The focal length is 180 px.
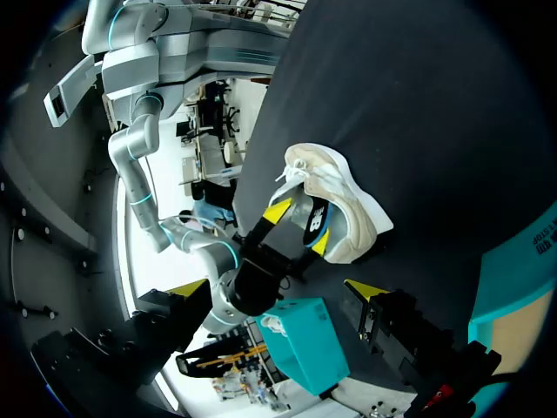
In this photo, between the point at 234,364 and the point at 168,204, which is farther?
the point at 168,204

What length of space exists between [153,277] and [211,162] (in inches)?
105.17

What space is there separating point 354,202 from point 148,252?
138.79 inches

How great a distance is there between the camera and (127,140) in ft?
1.348

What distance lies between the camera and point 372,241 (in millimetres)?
258

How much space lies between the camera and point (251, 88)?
7.969 feet

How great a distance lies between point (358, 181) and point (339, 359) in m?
0.499

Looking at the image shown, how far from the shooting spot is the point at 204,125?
372.0 centimetres

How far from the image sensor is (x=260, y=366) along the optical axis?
7.021 ft

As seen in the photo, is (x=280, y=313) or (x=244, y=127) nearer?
(x=280, y=313)

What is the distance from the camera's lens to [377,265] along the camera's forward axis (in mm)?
299

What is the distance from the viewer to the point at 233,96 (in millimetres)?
3278

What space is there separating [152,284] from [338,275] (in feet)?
10.905

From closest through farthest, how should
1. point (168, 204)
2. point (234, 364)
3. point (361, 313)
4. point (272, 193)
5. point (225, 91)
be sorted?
point (361, 313) → point (272, 193) → point (234, 364) → point (168, 204) → point (225, 91)

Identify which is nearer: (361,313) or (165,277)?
(361,313)

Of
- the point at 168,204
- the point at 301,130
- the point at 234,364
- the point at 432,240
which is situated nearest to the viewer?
the point at 432,240

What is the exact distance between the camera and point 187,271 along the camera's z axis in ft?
9.329

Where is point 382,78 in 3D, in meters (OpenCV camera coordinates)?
(0.171, -0.218, 0.201)

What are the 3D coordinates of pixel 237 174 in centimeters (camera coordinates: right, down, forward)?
(-72.5, -71.1, 325.8)

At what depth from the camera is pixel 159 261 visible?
2.728m

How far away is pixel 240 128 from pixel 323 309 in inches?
132.16

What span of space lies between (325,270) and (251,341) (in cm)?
257.4

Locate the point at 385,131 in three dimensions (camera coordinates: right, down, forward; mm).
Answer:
(173, -131, 234)
